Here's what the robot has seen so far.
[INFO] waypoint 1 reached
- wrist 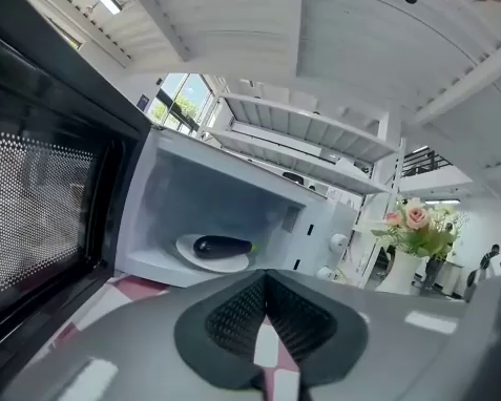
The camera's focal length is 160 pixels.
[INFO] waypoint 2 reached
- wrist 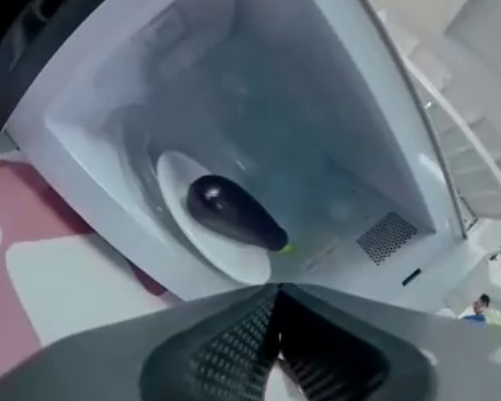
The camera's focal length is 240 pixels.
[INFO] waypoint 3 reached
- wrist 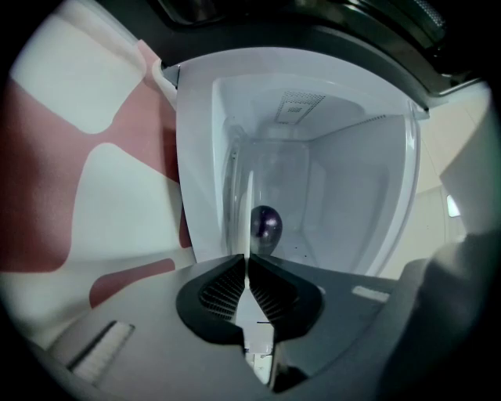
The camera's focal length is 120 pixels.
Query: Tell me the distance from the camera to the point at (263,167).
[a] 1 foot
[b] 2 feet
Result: [a]
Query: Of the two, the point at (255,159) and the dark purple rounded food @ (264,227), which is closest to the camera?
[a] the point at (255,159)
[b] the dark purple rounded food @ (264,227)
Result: [b]
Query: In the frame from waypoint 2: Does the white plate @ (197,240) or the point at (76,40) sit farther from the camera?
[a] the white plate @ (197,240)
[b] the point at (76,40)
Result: [a]
